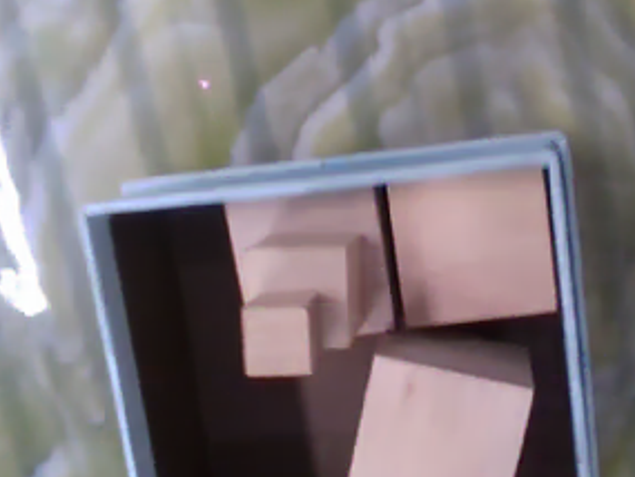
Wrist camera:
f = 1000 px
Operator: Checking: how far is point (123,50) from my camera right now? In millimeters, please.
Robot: 382 mm.
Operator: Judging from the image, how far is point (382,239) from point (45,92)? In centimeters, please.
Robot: 14.8 cm.
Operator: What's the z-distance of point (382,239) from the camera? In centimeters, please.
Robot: 32.1 cm.
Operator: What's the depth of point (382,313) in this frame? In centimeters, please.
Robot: 32.5 cm.
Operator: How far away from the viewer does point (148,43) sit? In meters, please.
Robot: 0.381 m.
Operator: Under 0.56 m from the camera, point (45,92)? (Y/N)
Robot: Y.
